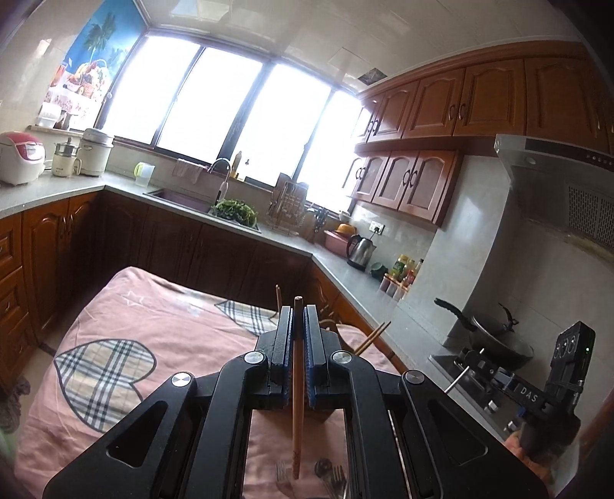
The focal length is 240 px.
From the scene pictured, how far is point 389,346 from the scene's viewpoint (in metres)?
0.714

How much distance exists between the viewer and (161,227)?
4.059ft

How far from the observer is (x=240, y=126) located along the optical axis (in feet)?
6.024

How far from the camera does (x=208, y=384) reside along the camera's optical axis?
0.068 m

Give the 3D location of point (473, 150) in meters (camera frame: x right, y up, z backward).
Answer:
(0.864, 0.494, -0.831)

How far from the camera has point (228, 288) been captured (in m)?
1.471

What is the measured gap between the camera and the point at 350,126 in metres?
1.987

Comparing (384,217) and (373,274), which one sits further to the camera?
(384,217)

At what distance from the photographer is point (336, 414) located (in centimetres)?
39.4

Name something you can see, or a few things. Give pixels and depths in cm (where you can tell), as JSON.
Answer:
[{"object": "brown wooden chopstick", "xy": [296, 403]}, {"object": "stove", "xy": [475, 395], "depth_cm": 45.8}]

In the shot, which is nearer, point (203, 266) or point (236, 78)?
point (203, 266)

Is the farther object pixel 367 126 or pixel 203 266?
pixel 367 126

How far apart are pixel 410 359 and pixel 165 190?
1.783 m

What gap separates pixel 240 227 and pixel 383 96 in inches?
59.58

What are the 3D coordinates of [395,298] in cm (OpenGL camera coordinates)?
(55.9, -26.0, -122.2)

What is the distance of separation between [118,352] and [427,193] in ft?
4.536

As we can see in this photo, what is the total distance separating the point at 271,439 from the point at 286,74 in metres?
2.470

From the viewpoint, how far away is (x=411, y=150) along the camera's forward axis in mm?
1280
